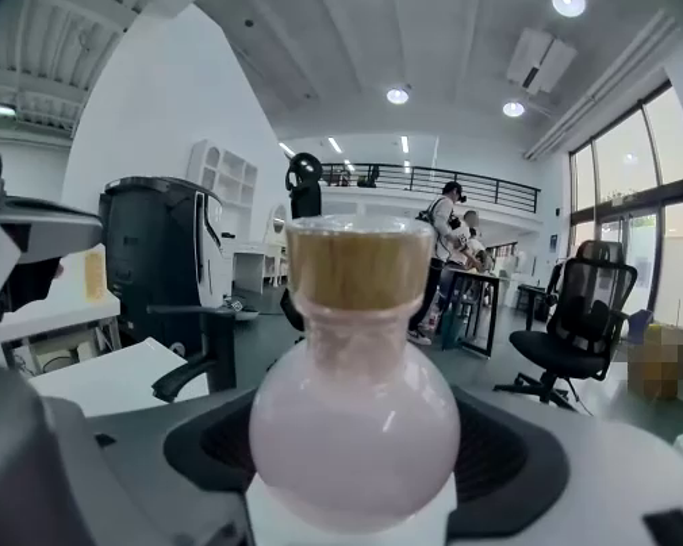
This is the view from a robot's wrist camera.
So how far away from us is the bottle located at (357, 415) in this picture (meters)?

About 0.050 meters.

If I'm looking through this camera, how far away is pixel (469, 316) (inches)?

About 81.1 inches.

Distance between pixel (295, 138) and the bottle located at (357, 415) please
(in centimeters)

About 736.3 centimeters.

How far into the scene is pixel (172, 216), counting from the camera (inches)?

About 36.0 inches.

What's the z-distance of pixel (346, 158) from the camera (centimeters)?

About 609.1 centimeters.

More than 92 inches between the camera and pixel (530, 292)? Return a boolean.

False

